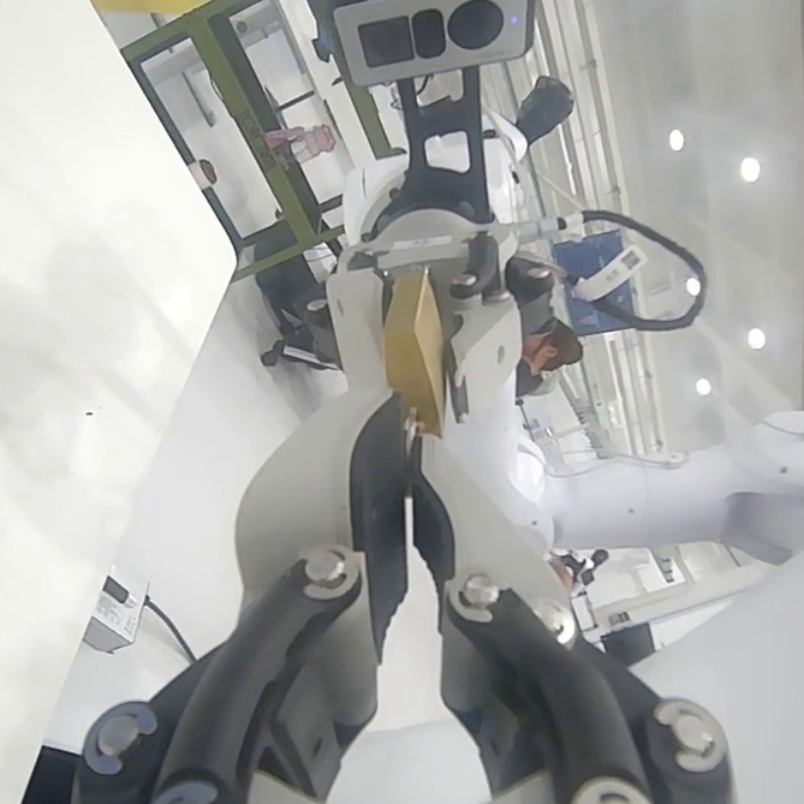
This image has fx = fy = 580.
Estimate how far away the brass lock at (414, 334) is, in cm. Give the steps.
True size ~ 3.8 cm
Edge pixels: (414, 273), (414, 420)
Size in the image = 420 - 273 = 147 px
Depth = focal length * true size / size in the image = 580 * 3.8 / 147 = 15.0 cm
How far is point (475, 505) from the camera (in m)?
0.111
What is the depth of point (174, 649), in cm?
121.2
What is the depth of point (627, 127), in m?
4.842
